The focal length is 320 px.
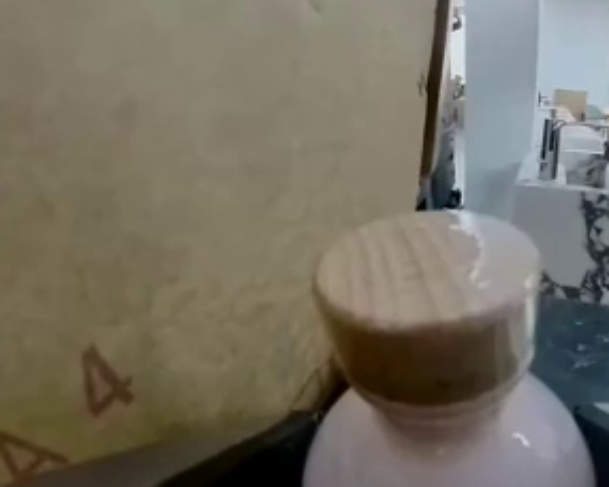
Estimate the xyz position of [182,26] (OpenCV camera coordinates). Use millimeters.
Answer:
(-29, -44, 66)

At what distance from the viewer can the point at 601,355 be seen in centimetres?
10.7

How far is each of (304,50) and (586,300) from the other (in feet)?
2.373

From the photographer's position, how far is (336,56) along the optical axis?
0.111 metres

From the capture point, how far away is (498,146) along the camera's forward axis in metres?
0.964

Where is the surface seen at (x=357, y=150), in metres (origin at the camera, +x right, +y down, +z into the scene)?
(0.022, -0.041, 0.142)

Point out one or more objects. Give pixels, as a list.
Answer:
- bottle (445, 468)
- cardboard box (88, 105)

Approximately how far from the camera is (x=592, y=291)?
0.474 meters

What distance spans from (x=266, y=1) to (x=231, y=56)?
1.9 cm

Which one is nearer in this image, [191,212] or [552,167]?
[191,212]

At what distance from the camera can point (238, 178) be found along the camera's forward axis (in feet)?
0.299

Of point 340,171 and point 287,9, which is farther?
point 340,171

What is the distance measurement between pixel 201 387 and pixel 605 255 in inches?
26.98

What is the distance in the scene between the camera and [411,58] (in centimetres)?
16.6

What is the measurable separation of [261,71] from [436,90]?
193mm

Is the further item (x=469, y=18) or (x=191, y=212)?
(x=469, y=18)

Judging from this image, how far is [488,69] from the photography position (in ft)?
2.880

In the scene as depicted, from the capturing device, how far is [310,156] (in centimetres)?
11.5
